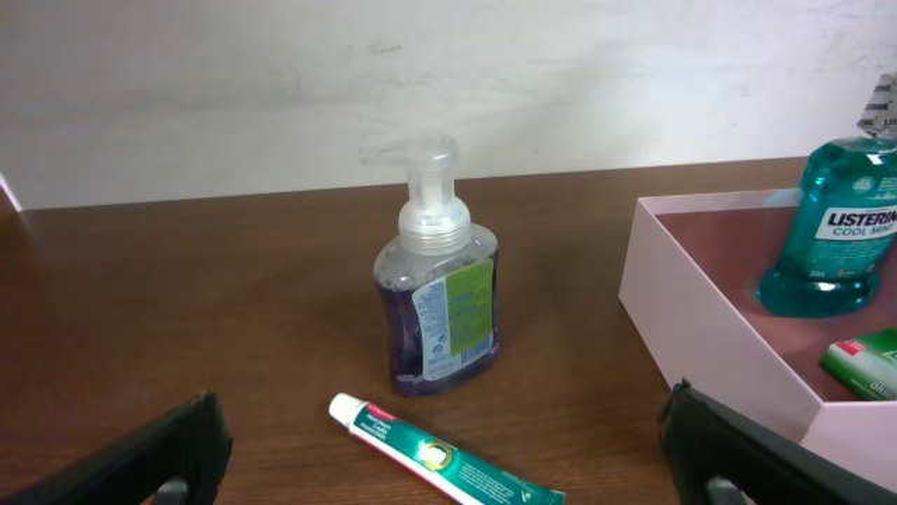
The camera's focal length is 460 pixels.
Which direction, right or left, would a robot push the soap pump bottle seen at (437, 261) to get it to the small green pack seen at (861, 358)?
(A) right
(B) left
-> A
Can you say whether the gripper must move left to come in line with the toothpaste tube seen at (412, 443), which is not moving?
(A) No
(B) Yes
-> B
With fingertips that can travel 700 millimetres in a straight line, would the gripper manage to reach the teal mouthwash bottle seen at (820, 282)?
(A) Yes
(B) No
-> A
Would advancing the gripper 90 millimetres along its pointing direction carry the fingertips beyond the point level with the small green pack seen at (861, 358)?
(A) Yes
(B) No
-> B
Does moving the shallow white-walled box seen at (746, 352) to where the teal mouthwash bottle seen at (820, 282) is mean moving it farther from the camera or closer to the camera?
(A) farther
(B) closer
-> A
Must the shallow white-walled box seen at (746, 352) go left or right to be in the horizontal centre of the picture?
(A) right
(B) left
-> B
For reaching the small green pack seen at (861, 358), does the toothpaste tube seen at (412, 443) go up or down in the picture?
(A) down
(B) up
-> B
